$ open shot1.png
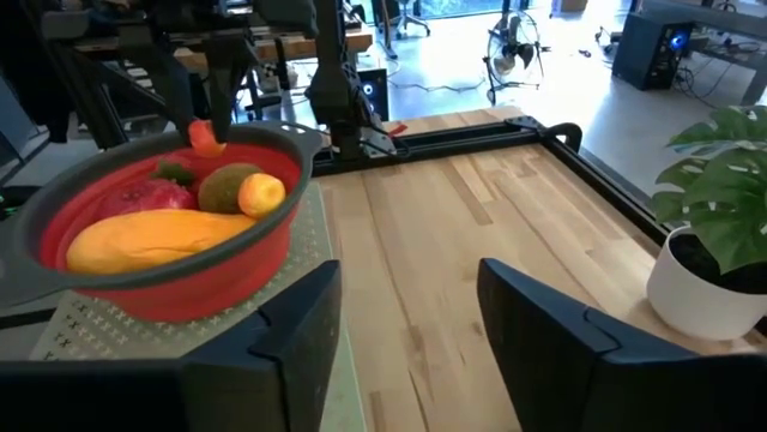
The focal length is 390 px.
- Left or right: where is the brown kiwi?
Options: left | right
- left
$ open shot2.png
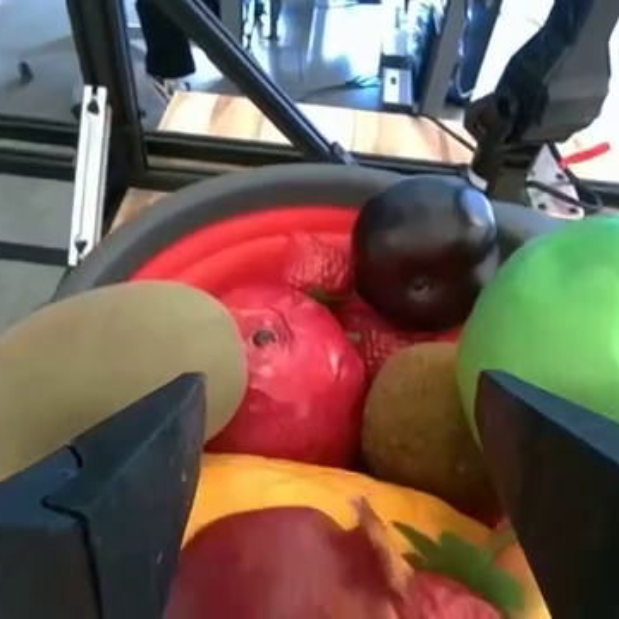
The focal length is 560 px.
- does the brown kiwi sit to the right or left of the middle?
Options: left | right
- right
